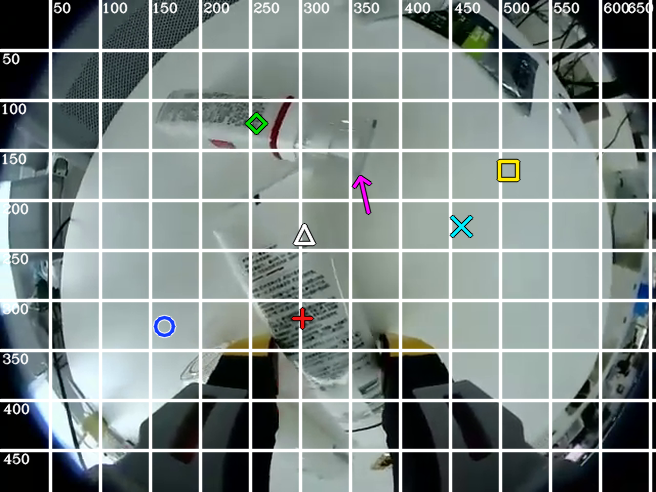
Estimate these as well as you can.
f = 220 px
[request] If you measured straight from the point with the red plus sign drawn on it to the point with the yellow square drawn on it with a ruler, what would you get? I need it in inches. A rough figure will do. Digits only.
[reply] 6
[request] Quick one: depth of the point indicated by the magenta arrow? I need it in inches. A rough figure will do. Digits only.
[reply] 4
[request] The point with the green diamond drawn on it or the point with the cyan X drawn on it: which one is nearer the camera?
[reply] point with the green diamond drawn on it
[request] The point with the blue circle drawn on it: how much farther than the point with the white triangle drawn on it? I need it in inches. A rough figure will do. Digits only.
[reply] 1
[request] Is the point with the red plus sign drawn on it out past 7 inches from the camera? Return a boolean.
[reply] false
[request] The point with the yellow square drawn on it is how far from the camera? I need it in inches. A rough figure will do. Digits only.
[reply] 4
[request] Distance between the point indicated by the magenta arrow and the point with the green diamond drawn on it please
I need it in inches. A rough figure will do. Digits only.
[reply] 2
